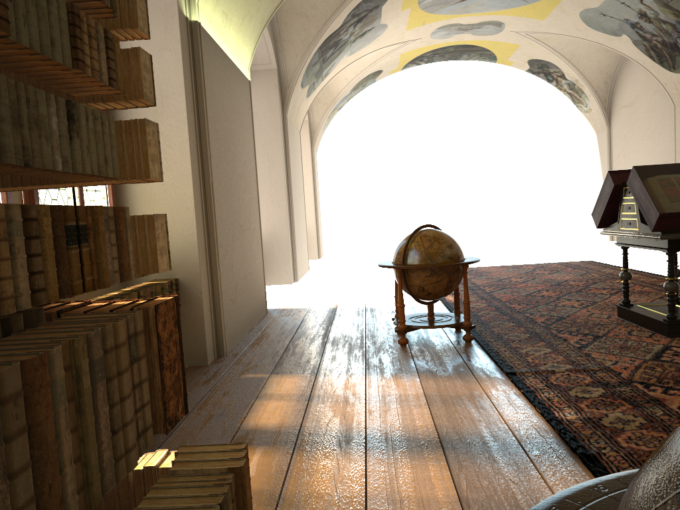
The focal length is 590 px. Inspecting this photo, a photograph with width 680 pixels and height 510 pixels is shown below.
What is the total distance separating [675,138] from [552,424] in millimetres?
16247

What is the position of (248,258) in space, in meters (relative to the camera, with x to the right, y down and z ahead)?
(-1.40, -0.12, 9.01)

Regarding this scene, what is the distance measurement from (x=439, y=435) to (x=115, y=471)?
8.64 feet

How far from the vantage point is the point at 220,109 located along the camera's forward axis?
7.73 metres

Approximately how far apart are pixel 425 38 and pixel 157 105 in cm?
1542

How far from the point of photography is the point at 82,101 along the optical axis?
2576 mm

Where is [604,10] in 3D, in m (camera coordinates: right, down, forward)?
(7.28, -7.04, 16.20)

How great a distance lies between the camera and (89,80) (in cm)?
219

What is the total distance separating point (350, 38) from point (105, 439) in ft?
51.0

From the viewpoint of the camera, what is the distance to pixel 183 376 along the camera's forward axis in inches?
113

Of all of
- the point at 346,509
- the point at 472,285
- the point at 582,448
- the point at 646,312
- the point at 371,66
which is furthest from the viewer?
the point at 371,66

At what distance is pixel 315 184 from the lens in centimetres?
2262

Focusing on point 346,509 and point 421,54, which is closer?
point 346,509

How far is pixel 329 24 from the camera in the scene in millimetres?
13680

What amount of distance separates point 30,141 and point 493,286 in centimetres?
1070

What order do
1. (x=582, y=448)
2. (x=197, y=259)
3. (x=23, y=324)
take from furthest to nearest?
(x=197, y=259) → (x=582, y=448) → (x=23, y=324)

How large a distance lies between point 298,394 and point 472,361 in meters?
1.95

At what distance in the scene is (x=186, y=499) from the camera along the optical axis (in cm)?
228

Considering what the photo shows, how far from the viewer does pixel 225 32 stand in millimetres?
8213

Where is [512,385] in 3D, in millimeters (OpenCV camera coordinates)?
(1558, 1069, 5302)

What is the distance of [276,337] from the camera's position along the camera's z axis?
8.12 meters

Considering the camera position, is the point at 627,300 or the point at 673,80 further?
the point at 673,80

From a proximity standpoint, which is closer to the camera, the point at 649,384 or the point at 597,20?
the point at 649,384
